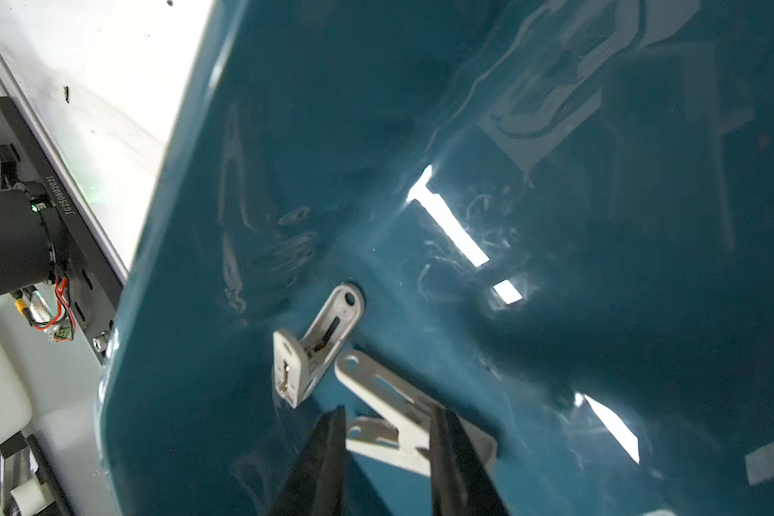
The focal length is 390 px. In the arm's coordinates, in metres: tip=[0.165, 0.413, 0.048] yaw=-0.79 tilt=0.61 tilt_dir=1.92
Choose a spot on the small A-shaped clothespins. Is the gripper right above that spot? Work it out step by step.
Small A-shaped clothespins: pixel (318, 341)
Going straight down, the gripper lands at: (444, 370)
Gap right in the image ~ -0.043 m
Gap up in the image ~ -0.001 m
Image right, in the arm's axes = (cos(yaw), sin(yaw)) = (cos(-0.79), sin(-0.79)) = (0.704, -0.710)
Image up, in the arm's axes = (-sin(yaw), cos(yaw)) = (0.710, 0.704)
Move = gap right * image right + gap up * image up = -0.043 * (0.704, -0.710) + (-0.001) * (0.710, 0.704) = (-0.031, 0.030) m
Goal = tip + move = (0.165, 0.413) + (-0.031, 0.030) = (0.134, 0.443) m
Distance to move = sqrt((-0.031)**2 + 0.030**2) = 0.043 m
Lined up (within 0.02 m)? 0.043 >= 0.02, so no
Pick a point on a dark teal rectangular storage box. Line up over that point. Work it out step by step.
Dark teal rectangular storage box: pixel (688, 284)
Going straight down, the gripper lands at: (444, 370)
Gap right in the image ~ 0.054 m
Gap up in the image ~ 0.039 m
Image right, in the arm's axes = (cos(yaw), sin(yaw)) = (cos(-0.79), sin(-0.79)) = (0.704, -0.710)
Image up, in the arm's axes = (-sin(yaw), cos(yaw)) = (0.710, 0.704)
Move = gap right * image right + gap up * image up = 0.054 * (0.704, -0.710) + 0.039 * (0.710, 0.704) = (0.066, -0.011) m
Goal = tip + move = (0.165, 0.413) + (0.066, -0.011) = (0.231, 0.402) m
Distance to move = sqrt(0.066**2 + (-0.011)**2) = 0.067 m
Lined up to begin with (within 0.02 m)? 0.067 >= 0.02, so no
